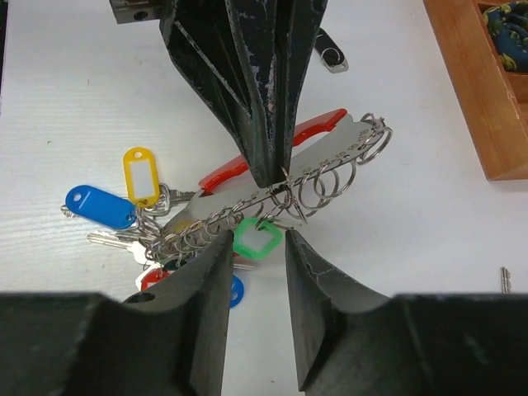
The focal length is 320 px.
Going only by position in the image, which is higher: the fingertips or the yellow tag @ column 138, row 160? the yellow tag @ column 138, row 160
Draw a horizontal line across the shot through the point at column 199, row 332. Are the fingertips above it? yes
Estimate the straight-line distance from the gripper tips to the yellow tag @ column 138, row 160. roughly 135 mm
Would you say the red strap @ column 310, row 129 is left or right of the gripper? right
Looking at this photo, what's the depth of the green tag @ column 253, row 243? roughly 158 mm
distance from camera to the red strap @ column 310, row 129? roughly 200 mm
